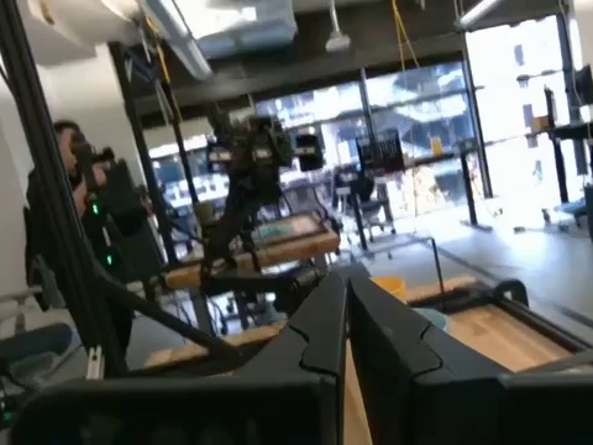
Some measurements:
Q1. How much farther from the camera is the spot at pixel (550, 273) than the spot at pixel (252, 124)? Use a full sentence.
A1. Relative to the camera, the spot at pixel (550, 273) is deeper than the spot at pixel (252, 124) by 235 cm.

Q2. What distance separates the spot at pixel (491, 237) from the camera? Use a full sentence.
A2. The depth of the spot at pixel (491, 237) is 423 cm.

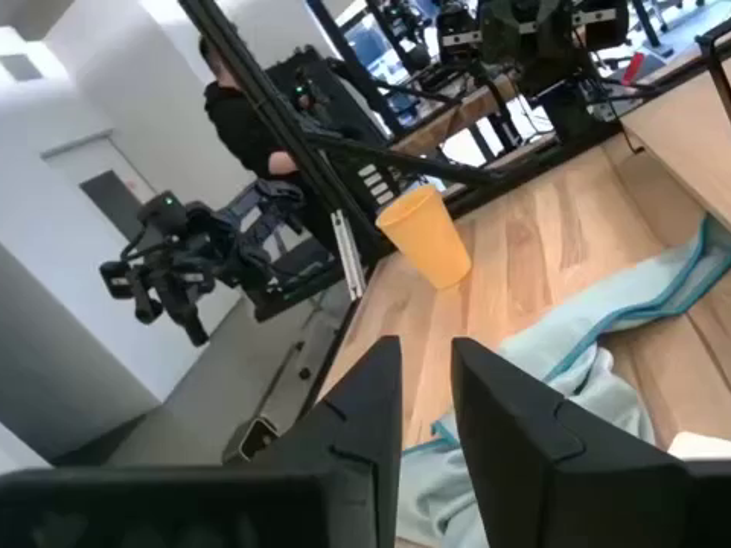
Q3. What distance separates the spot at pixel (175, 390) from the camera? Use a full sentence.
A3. The depth of the spot at pixel (175, 390) is 356 cm.

